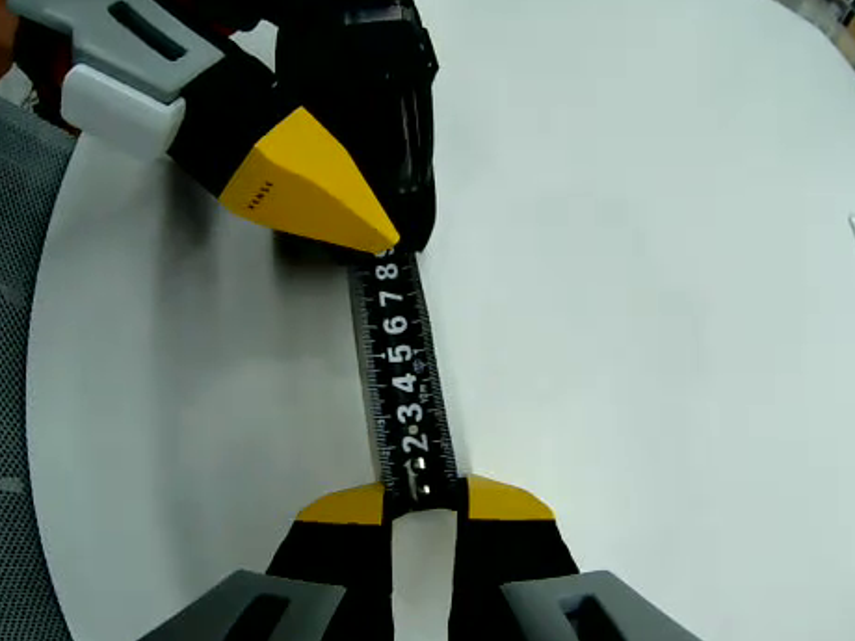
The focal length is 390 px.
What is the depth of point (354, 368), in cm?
13.6
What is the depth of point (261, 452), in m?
0.12
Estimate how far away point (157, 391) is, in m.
0.13
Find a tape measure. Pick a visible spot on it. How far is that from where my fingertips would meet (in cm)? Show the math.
Where the fingertips would meet: at (437, 462), depth ≈ 12.5 cm
Tape measure: at (398, 365), depth ≈ 11.6 cm
Forward = object depth - fingertip depth = 11.6 - 12.5 = -0.9 cm
Right of the fingertips ≈ -1.2 cm
Down from the fingertips ≈ -3.7 cm
Straight-line distance = sqrt(forward^2 + right^2 + down^2) = sqrt((-0.9)^2 + (-1.2)^2 + (-3.7)^2) = 4.0 cm
